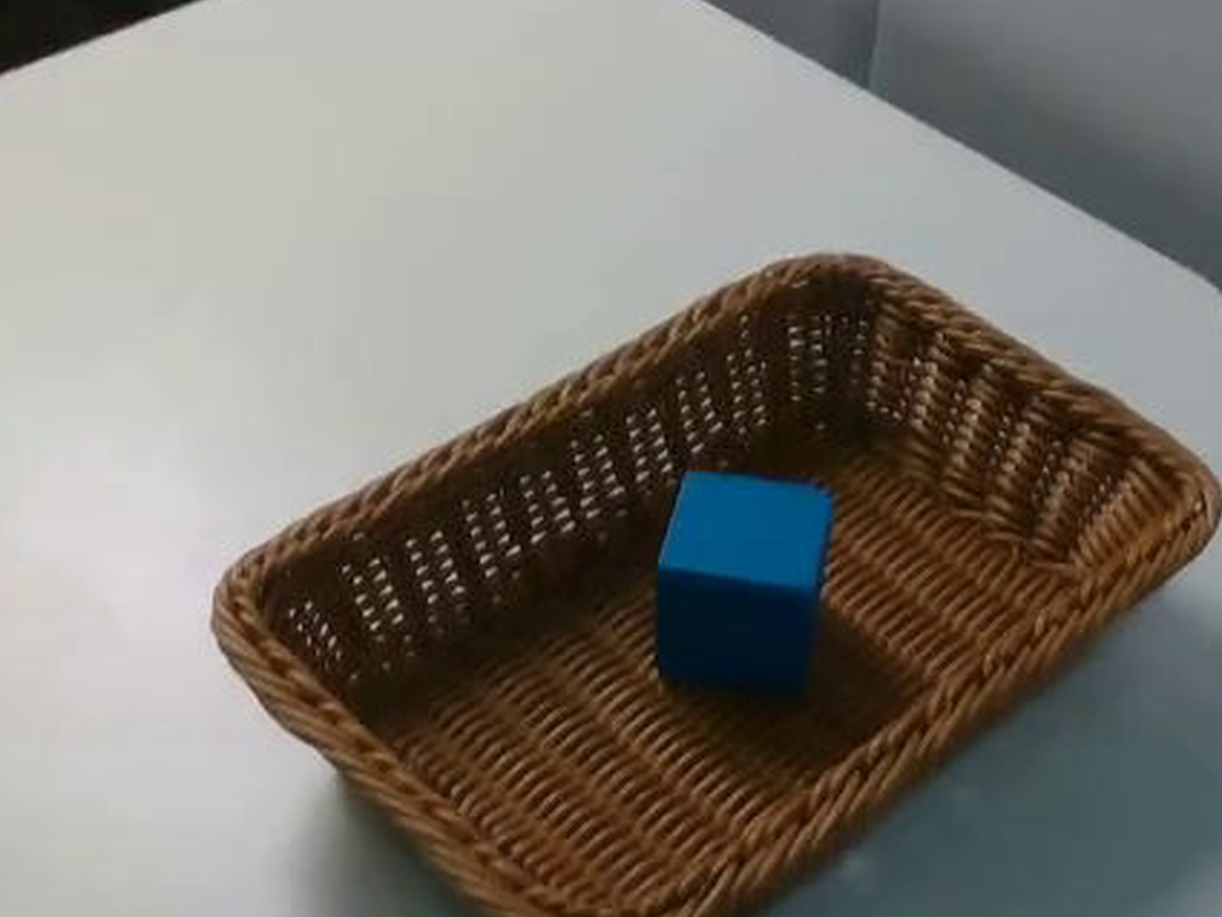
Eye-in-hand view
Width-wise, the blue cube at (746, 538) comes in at 2 inches.
